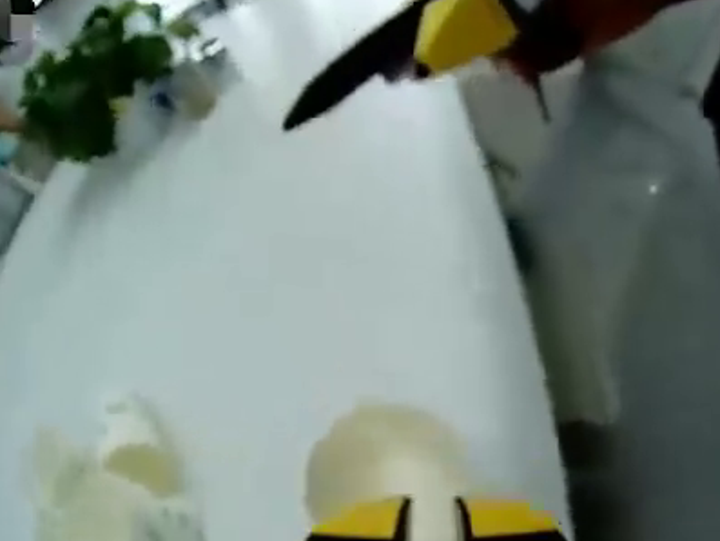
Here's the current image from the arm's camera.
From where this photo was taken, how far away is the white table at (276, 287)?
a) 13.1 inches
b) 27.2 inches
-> a) 13.1 inches
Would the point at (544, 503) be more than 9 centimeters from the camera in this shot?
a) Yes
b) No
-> a) Yes
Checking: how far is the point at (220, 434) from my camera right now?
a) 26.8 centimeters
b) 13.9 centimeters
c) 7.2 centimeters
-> a) 26.8 centimeters
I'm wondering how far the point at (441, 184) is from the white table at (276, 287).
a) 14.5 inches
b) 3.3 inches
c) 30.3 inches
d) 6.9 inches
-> d) 6.9 inches
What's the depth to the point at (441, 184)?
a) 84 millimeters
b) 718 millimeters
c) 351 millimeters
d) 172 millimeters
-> c) 351 millimeters
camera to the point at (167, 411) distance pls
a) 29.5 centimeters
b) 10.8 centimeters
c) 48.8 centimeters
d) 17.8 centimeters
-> a) 29.5 centimeters
